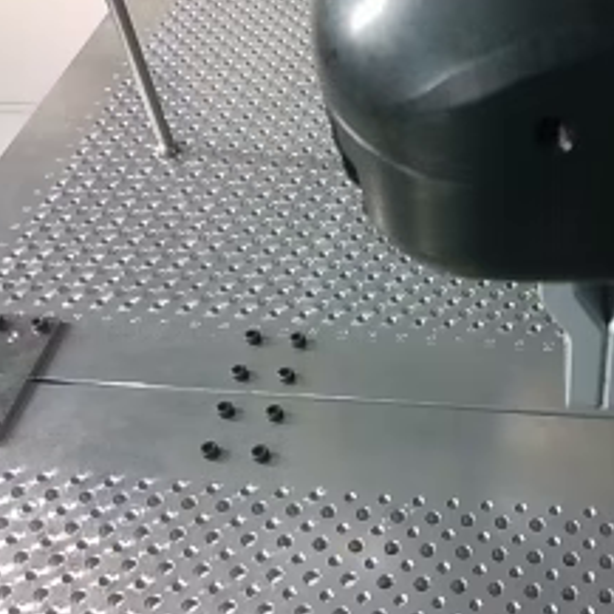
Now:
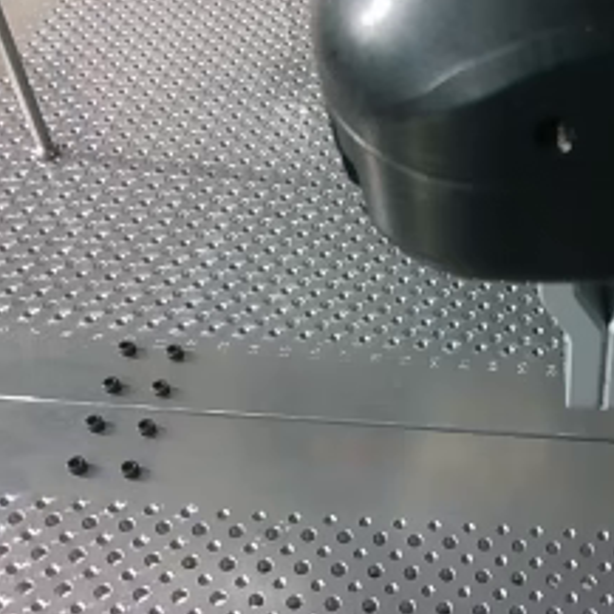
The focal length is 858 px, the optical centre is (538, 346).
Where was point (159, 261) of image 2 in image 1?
[279, 252]
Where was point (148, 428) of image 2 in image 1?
[276, 414]
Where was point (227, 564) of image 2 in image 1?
[356, 546]
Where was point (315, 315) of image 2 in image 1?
[429, 302]
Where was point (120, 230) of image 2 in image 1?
[240, 223]
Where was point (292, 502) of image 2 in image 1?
[416, 485]
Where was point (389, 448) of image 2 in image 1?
[507, 433]
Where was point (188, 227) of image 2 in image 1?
[305, 219]
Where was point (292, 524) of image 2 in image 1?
[417, 507]
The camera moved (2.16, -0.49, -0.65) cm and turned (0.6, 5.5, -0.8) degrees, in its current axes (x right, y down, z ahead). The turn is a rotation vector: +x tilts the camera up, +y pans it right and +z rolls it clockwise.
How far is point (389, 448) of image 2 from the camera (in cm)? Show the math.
Match in image 1: (507, 433)
Lens distortion: small
Corrected for the turn = (507, 433) rotated by (-0.6, -5.5, 0.8) degrees = (423, 442)
Disparity in x = 423 - 389 = 34 px
Pixels from centre = 423 - 538 = -115 px
Depth = (focal length * move right - pixels from centre * move ahead) / disparity = (858 * 2.16 - (-115) * (-0.65)) / 34 = (1853.28 - 74.75) / 34 = 1778.53 / 34 = 52.3 cm
